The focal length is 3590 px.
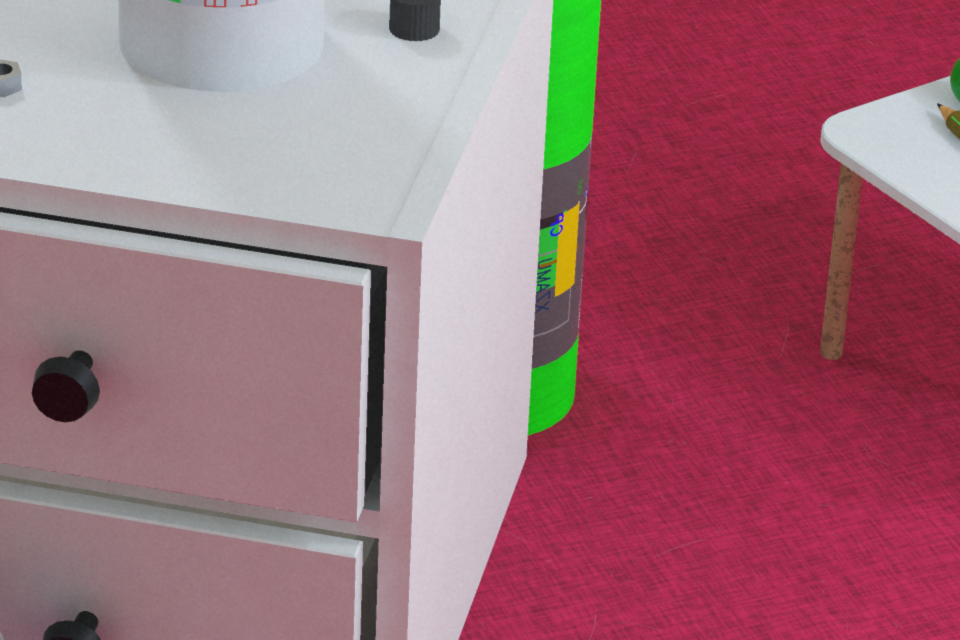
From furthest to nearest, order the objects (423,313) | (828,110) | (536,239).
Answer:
1. (828,110)
2. (536,239)
3. (423,313)

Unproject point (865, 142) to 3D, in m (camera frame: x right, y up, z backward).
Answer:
(0.193, 0.089, -1.799)

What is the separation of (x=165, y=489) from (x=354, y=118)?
0.17 meters

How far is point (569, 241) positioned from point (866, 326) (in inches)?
8.66

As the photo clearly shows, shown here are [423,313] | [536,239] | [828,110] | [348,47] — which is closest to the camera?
[423,313]

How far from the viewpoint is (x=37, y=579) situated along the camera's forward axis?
1.54 m

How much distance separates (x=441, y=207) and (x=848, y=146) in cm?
40.4

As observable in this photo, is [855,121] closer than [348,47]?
No

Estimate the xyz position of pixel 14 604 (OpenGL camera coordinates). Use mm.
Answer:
(-200, -122, -1547)

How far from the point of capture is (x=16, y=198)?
1448 millimetres

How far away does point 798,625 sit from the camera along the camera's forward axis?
5.514 ft

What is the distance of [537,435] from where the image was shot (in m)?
1.80

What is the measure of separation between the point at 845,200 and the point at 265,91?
1.356 ft

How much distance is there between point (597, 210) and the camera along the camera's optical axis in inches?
78.22

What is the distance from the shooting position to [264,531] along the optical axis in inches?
59.20

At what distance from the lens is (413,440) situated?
146.8 centimetres

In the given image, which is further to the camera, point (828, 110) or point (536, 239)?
point (828, 110)

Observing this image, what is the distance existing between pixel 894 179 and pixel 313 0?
14.93 inches

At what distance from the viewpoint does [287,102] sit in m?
1.50

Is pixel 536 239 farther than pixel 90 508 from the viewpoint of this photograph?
Yes

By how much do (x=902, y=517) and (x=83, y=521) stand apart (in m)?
0.45

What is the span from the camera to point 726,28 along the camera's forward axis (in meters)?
2.17

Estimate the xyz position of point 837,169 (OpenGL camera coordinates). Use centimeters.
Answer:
(20.2, 8.5, -203.5)
